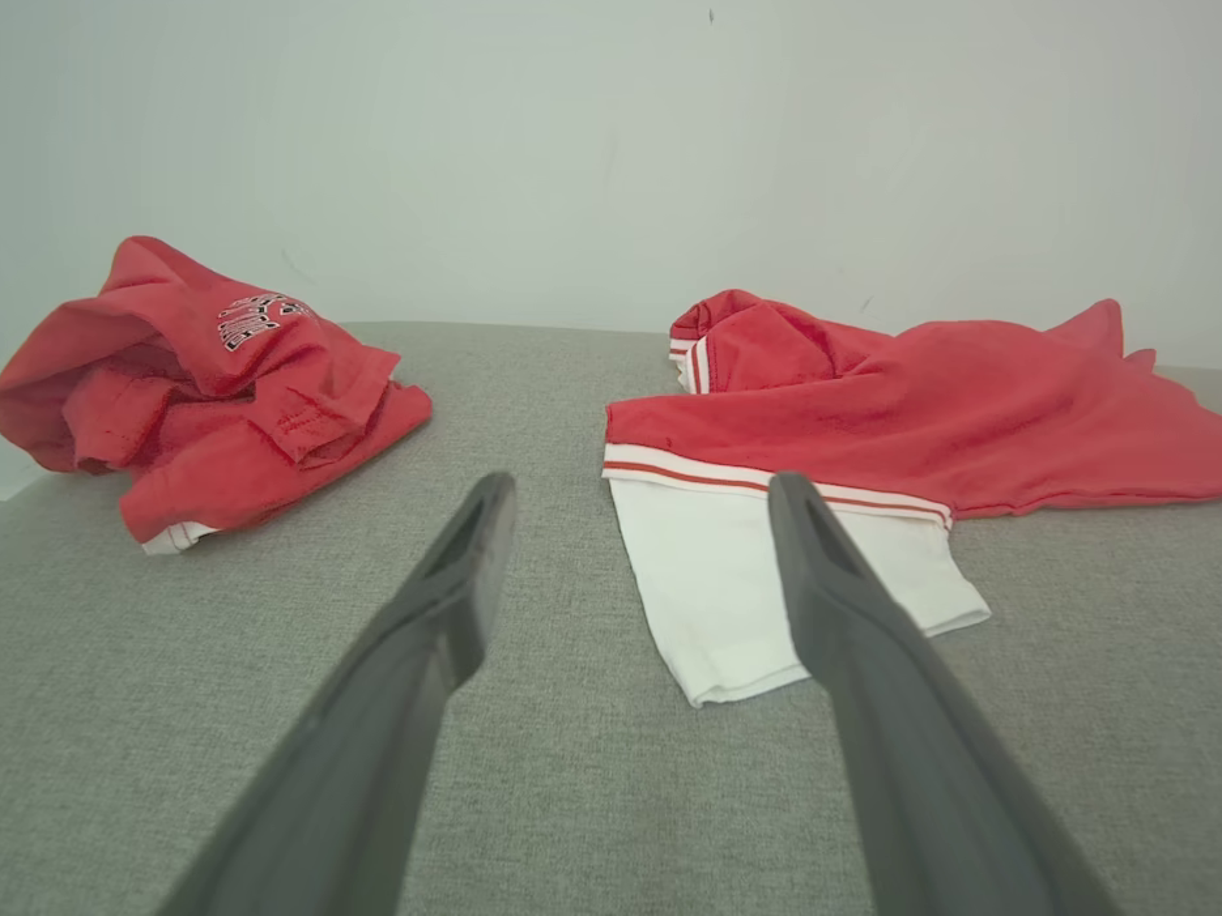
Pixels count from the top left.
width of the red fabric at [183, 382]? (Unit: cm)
Approximately 13.0 cm.

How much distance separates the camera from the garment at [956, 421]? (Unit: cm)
Approximately 34.4 cm.

